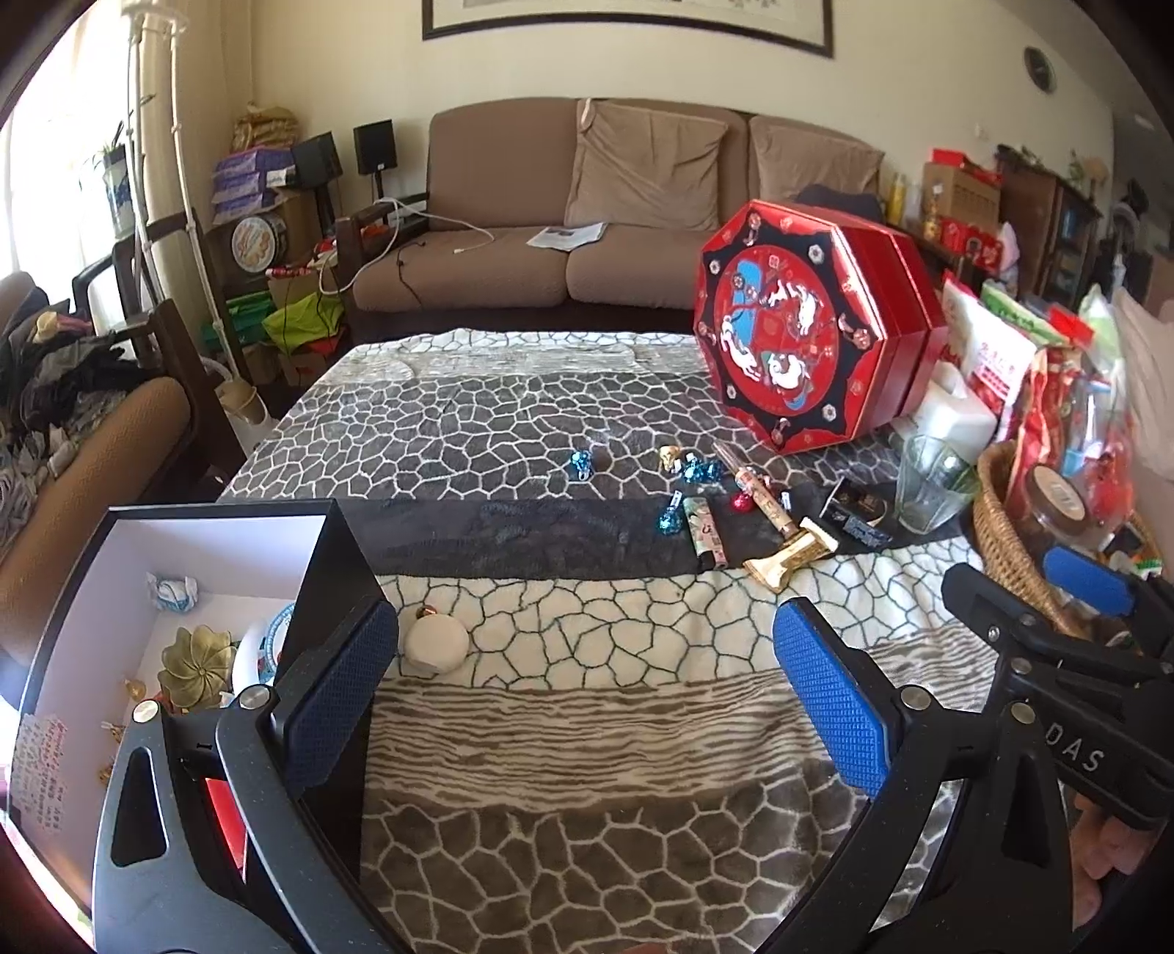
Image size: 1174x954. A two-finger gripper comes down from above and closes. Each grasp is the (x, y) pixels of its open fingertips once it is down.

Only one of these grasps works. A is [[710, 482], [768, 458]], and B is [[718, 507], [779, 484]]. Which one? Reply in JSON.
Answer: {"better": "B", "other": "off_balance"}

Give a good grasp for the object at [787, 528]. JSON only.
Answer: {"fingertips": [[746, 524], [783, 487]]}

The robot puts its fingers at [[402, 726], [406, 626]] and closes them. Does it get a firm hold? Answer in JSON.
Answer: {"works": false, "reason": "slips"}

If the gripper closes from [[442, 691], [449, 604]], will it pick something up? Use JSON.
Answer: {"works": true}

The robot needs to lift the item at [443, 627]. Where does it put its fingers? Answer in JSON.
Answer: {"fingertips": [[437, 701], [440, 596]]}

